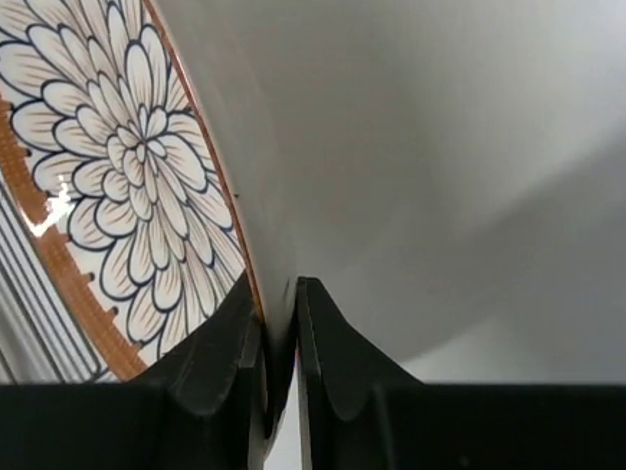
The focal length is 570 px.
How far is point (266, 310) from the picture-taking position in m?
0.109

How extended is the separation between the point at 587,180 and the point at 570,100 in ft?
0.070

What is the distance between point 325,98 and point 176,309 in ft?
0.324

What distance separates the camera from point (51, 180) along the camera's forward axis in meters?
0.231

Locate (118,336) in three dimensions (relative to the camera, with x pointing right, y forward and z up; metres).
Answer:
(-0.081, 0.234, -0.042)

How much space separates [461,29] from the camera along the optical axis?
6.12 inches

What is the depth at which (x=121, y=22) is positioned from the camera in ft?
0.574

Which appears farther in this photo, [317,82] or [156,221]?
[156,221]

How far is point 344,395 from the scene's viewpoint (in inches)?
2.93

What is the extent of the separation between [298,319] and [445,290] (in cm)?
8.1

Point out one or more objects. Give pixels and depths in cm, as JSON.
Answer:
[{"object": "round orange-rimmed petal-lattice plate", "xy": [105, 143], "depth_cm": 21.4}]

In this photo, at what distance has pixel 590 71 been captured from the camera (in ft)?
0.453

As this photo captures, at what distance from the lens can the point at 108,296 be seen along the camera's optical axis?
0.236 metres

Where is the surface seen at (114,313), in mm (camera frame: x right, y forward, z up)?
(-83, 235, -33)

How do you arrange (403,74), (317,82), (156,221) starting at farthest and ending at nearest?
(156,221) > (317,82) > (403,74)

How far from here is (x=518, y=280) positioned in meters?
0.171

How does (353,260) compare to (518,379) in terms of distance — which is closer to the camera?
(518,379)

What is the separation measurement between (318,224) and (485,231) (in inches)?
2.74
